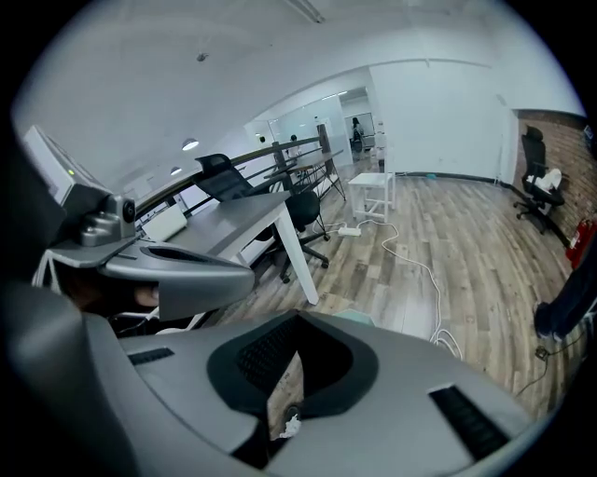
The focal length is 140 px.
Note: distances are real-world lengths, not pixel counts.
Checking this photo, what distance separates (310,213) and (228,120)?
4.203 metres

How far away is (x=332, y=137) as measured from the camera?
3677 mm

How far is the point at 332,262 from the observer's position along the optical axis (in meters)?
1.137

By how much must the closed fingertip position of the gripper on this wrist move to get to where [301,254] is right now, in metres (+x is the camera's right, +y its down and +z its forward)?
(0.027, 0.021, 0.561)

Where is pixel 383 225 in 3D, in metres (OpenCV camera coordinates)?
(0.873, -0.136, 1.300)

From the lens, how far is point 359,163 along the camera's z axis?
3.873m

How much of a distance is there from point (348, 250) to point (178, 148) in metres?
5.833

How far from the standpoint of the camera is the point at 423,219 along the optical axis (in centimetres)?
117.3

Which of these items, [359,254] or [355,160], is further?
[355,160]

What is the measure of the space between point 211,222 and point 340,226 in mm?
1303

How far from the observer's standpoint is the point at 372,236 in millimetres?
1235

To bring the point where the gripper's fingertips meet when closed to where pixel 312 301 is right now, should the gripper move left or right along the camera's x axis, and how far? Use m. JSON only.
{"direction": "right", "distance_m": 0.100}

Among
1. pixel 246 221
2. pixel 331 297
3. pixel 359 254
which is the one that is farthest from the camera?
pixel 359 254

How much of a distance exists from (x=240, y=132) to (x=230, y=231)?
14.600ft

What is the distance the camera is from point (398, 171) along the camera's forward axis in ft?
7.290

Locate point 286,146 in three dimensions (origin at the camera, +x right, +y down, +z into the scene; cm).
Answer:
(-13.9, -120.9, 165.0)

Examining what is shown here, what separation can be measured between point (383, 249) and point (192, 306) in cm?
126.6

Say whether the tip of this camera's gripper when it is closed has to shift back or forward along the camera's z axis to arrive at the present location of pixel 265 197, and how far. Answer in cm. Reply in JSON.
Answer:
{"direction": "forward", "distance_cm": 41.8}

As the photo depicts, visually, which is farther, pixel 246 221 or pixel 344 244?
pixel 344 244

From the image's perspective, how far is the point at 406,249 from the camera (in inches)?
38.71

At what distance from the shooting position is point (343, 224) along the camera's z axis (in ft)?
4.990

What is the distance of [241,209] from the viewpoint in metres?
0.493

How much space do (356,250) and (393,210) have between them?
81.7 cm

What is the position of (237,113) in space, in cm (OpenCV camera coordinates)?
(-153.5, -323.1, 274.1)

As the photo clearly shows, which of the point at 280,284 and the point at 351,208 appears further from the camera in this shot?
the point at 351,208

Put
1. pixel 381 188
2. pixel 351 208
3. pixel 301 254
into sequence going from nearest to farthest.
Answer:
pixel 301 254 → pixel 351 208 → pixel 381 188

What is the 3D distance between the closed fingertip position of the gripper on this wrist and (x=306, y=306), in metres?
0.874
